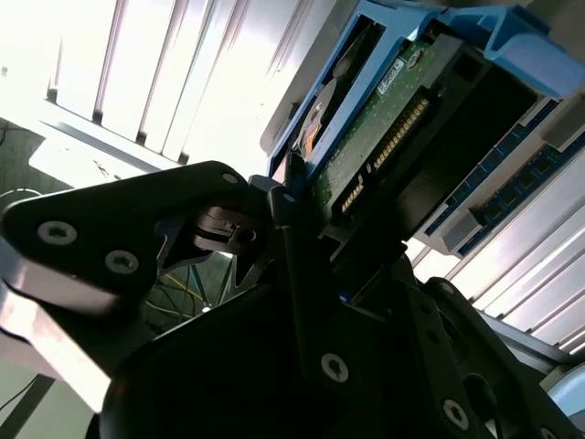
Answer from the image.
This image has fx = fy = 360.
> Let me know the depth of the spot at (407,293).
About 100mm.
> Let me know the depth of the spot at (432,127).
About 93mm.
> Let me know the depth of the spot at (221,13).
About 259mm.
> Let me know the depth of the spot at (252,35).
About 265mm.
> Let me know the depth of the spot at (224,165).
About 115mm.
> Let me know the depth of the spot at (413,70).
About 106mm.
